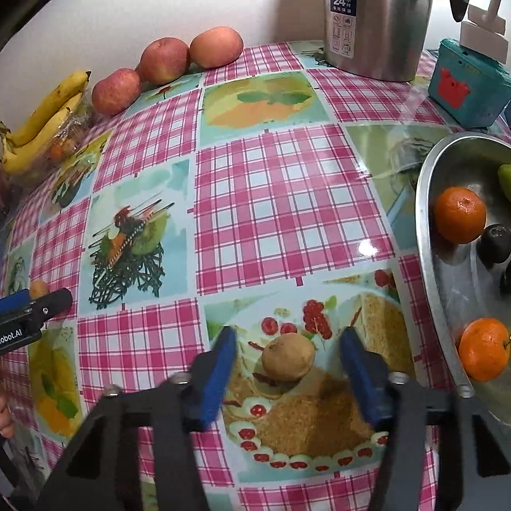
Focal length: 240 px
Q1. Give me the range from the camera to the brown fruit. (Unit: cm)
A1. 10.7 cm.

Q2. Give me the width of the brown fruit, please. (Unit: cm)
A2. 2.6 cm.

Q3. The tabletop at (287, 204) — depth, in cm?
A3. 15.2 cm.

